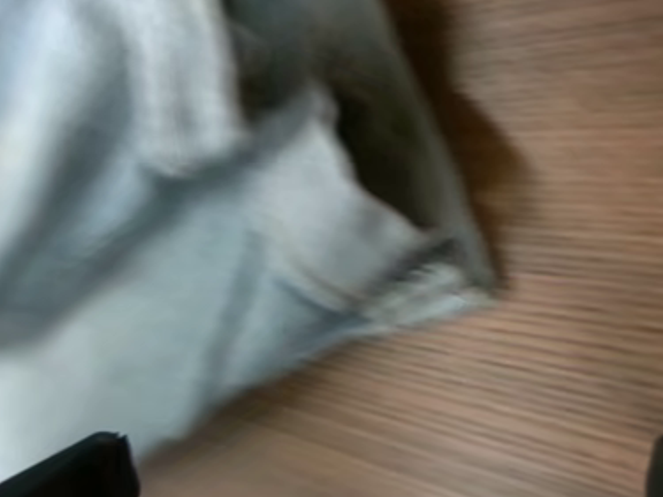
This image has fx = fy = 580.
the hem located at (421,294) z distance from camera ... 15 cm
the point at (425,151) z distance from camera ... 15 cm
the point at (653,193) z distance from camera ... 12 cm
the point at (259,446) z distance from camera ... 22 cm
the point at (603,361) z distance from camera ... 13 cm
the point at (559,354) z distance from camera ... 14 cm
